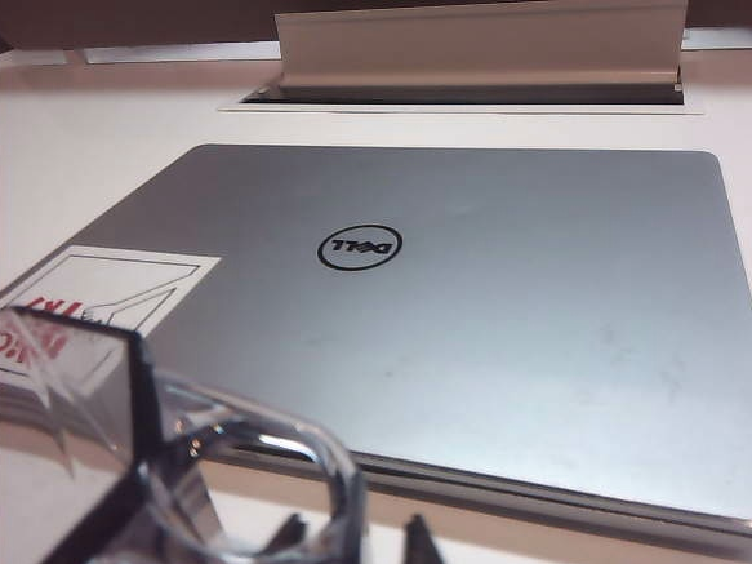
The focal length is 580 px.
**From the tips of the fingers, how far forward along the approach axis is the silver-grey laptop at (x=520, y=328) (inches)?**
Roughly 4.7 inches.

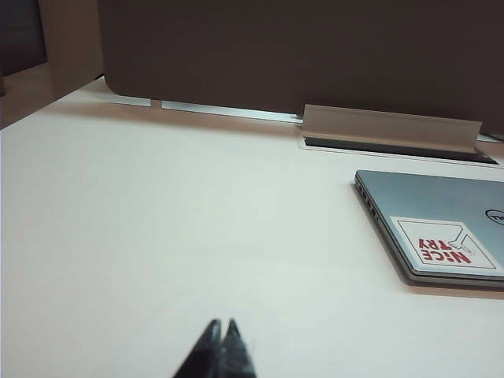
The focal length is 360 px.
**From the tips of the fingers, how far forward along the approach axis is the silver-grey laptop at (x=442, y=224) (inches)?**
Roughly 11.6 inches.

